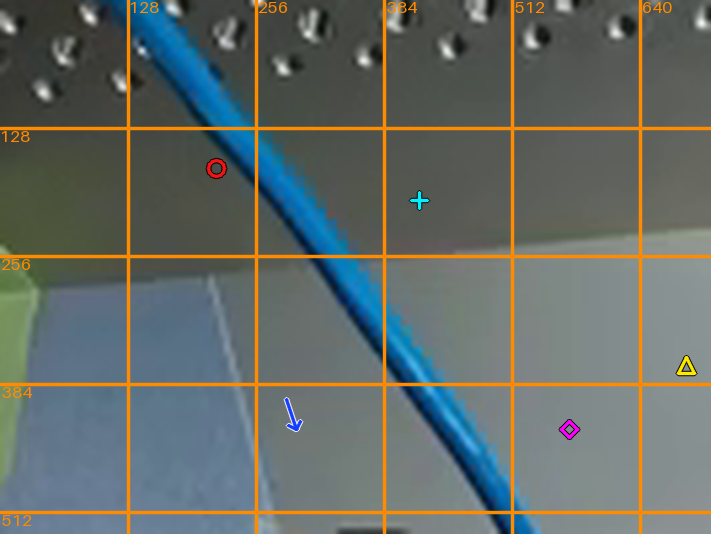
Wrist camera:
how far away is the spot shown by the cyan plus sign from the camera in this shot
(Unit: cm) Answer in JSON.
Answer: {"result_cm": 42.1}
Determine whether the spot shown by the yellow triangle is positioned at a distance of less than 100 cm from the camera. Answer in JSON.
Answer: {"result": true}
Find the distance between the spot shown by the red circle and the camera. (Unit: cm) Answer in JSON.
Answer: {"result_cm": 42.2}
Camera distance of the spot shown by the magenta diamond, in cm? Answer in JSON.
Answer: {"result_cm": 71.5}
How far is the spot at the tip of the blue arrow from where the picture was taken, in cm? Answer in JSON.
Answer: {"result_cm": 65.7}
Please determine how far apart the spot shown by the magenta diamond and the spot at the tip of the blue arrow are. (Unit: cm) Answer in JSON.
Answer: {"result_cm": 13.3}
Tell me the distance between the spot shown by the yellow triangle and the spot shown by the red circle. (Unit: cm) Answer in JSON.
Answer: {"result_cm": 33.7}
